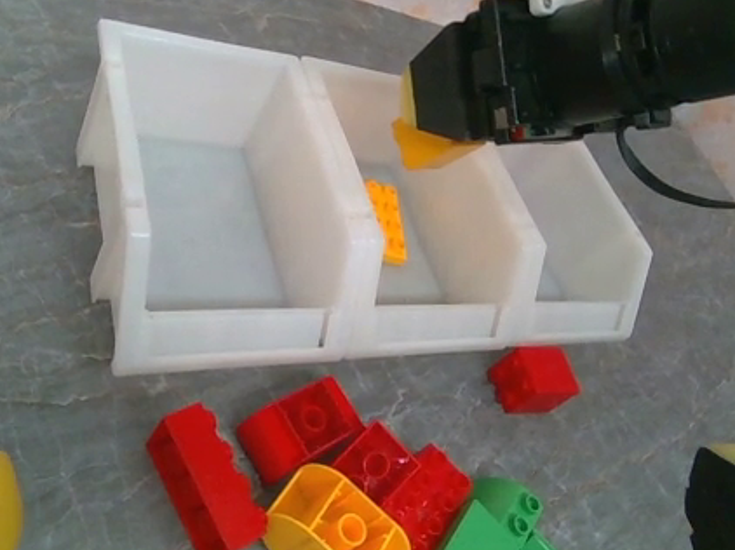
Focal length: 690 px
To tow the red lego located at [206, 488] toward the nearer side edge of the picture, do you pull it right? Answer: no
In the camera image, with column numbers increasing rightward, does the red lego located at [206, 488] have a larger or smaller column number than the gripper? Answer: smaller
